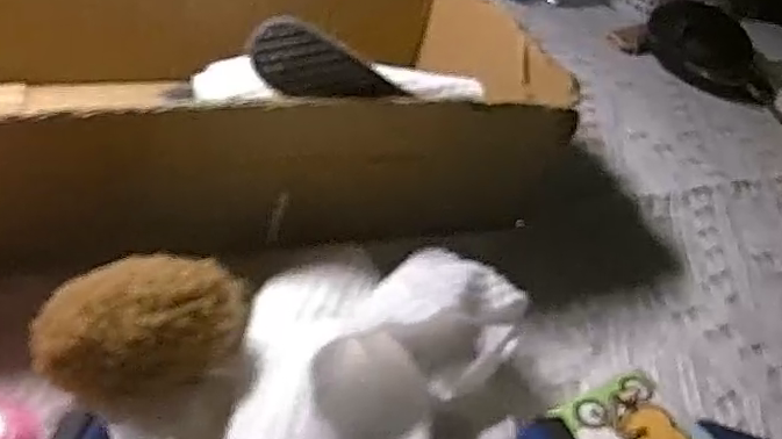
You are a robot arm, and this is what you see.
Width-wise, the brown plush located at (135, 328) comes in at 0.032 m.
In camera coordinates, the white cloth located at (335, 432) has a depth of 0.149 m.
